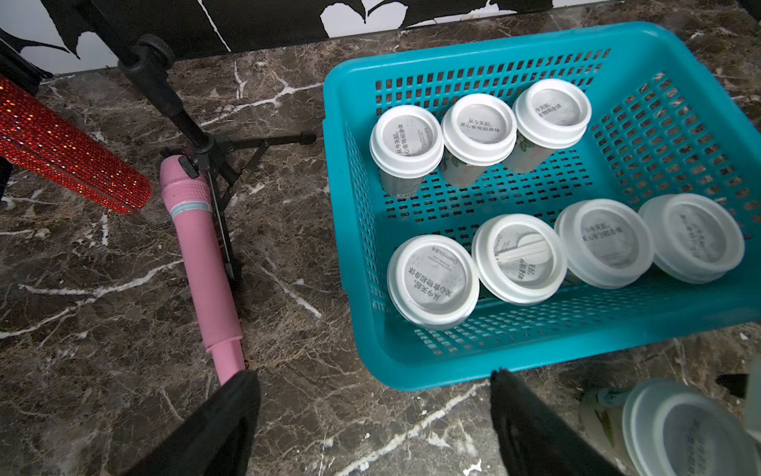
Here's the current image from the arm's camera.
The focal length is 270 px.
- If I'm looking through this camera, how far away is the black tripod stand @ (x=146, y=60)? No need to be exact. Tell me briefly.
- The depth is 18 centimeters.
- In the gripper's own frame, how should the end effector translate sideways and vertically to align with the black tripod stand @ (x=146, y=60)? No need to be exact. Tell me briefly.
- Shift 15 centimeters left and 10 centimeters up.
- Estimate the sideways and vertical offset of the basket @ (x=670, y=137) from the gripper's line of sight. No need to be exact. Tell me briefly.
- Jog 29 centimeters right and 5 centimeters up.
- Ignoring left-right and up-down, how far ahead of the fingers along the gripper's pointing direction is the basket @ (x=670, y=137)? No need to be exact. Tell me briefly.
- It's 21 centimeters.
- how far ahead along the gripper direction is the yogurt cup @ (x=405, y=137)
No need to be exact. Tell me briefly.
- 21 centimeters ahead.
